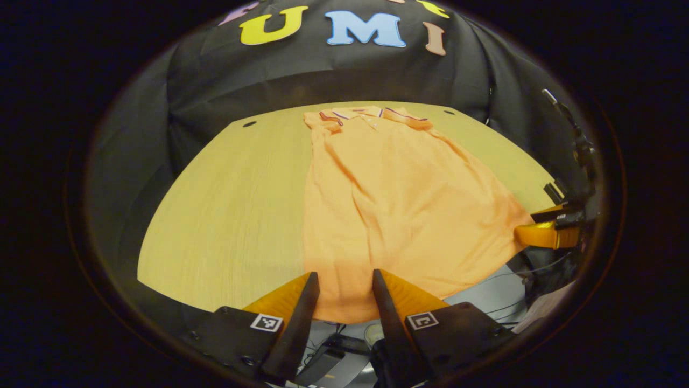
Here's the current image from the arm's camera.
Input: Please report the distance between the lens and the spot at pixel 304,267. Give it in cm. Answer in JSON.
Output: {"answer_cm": 16.1}
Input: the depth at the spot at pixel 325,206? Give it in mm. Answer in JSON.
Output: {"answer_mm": 219}
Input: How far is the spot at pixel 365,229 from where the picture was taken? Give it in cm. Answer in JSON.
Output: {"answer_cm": 18.9}
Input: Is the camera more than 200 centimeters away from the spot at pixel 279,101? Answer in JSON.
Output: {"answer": false}
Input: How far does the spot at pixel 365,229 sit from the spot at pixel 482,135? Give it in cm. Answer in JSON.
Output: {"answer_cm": 59.6}
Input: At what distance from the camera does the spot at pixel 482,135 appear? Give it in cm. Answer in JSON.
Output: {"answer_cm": 42.0}
